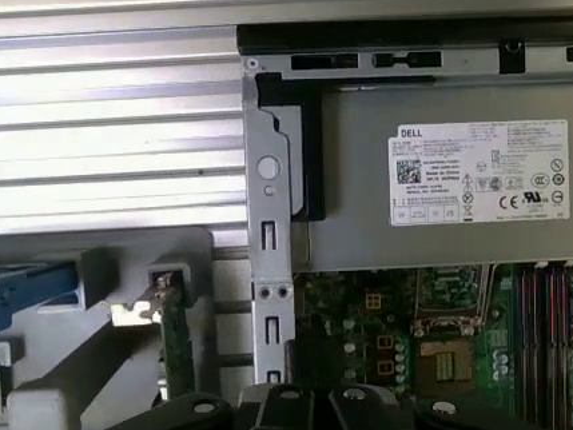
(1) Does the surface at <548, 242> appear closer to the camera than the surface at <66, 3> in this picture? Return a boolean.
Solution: true
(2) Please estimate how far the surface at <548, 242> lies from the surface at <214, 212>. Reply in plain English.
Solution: approx 0.223 m
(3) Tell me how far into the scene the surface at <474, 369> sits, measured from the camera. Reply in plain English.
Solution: 0.377 m or so.
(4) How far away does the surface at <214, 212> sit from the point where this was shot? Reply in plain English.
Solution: The depth is 0.379 m.
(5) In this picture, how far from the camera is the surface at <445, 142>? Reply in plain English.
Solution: Around 0.225 m.
